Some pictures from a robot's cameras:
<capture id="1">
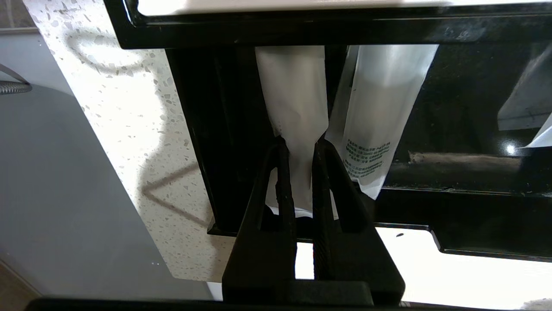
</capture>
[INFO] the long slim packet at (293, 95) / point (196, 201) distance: 157 millimeters.
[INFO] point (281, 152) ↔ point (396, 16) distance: 67 millimeters.
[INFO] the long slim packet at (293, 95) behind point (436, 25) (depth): 38 millimeters.
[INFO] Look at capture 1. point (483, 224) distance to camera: 155 millimeters.
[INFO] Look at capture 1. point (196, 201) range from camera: 240 millimeters.
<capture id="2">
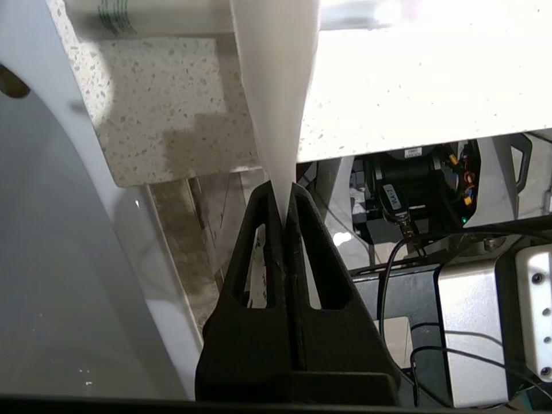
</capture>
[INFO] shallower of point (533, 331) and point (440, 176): Point (533, 331).
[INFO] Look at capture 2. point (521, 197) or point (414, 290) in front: Point (414, 290).
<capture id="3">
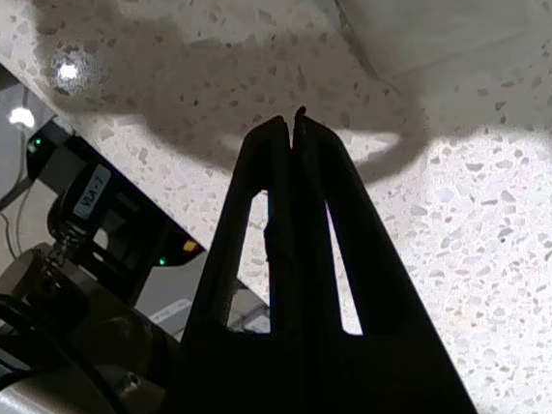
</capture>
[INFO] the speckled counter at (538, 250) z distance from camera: 199 millimeters.
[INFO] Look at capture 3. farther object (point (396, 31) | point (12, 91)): Point (12, 91).
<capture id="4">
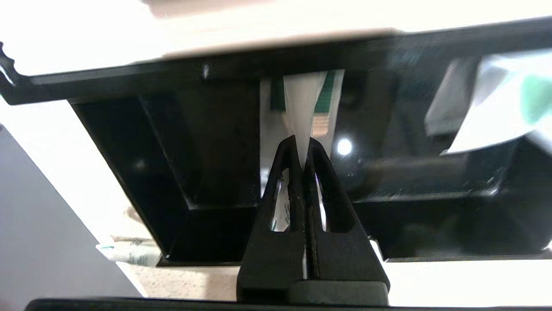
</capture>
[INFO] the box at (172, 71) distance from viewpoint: 89 millimeters.
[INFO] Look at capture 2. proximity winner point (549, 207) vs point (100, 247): Point (100, 247).
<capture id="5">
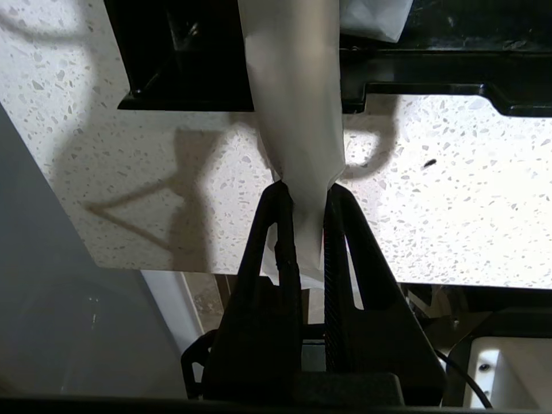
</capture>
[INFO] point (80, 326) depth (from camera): 1451 millimeters.
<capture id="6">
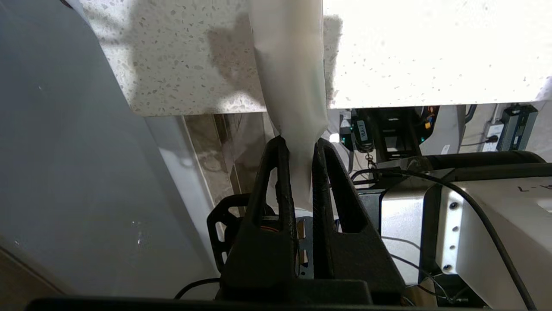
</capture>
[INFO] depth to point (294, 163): 134 millimeters.
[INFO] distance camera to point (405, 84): 234 millimeters.
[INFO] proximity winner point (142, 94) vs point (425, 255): Point (142, 94).
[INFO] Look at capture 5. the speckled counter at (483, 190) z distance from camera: 211 millimeters.
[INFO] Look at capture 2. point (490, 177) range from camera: 1026 millimeters.
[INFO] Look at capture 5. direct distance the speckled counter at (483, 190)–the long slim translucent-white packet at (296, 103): 150 millimeters.
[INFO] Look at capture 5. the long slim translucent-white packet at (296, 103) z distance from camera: 113 millimeters.
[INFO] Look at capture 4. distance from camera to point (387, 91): 145 millimeters.
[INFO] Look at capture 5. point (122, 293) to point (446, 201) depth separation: 1245 millimeters.
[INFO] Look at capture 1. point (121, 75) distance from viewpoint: 181 millimeters.
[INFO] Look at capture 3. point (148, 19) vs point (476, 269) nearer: Point (148, 19).
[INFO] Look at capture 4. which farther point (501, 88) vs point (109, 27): Point (501, 88).
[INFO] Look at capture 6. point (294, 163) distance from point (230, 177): 599 millimeters.
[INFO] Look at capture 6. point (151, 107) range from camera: 263 millimeters.
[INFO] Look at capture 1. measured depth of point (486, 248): 144 millimeters.
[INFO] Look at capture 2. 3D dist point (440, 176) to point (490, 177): 133 millimeters.
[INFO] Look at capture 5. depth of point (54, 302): 1330 millimeters.
